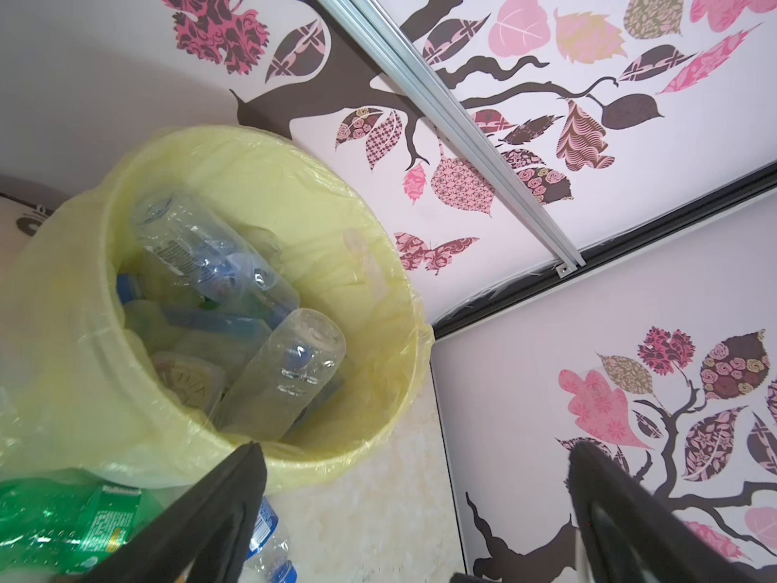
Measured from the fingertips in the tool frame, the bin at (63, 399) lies 16.4 cm to the left, 2.9 cm down and 5.4 cm forward.
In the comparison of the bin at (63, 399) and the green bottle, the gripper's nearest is the bin.
